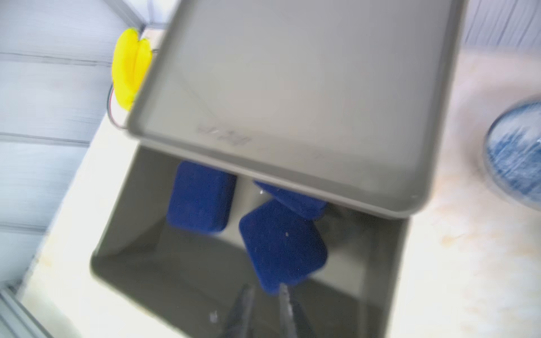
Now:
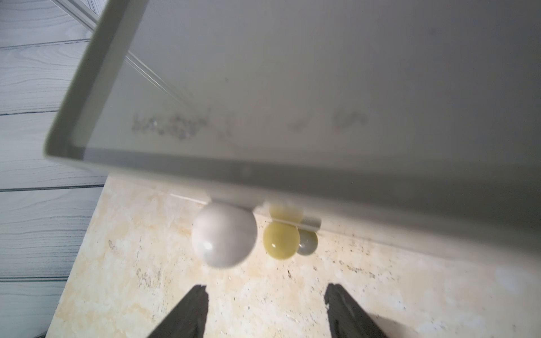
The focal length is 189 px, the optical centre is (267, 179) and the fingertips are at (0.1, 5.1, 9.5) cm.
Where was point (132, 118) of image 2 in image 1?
[196, 121]
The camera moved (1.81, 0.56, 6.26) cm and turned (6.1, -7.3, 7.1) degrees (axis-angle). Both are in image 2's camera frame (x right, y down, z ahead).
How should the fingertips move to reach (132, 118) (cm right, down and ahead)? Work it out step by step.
In image 1: (196, 121)
Lens distortion: small
Without the rotation = (196, 121) rotated by (-6.1, 7.3, -7.1) degrees = (219, 151)
Parallax in x = 219 - 132 = 87 px
Pixels from centre = 219 - 267 = -48 px
Depth = (focal length * move right - pixels from centre * move ahead) / parallax = (189 * 1.81 - (-48) * 6.26) / 87 = (342.09 - (-300.48)) / 87 = 642.57 / 87 = 7.4 cm
Right of the camera ≈ -5.3 cm
Down from the camera ≈ -2.2 cm
Offset = (right, down, depth) - fingertips = (-5.3, -2.2, 7.4) - (0.1, 5.1, 9.5) = (-5.4, -7.3, -2.1) cm
Between the fingers? no
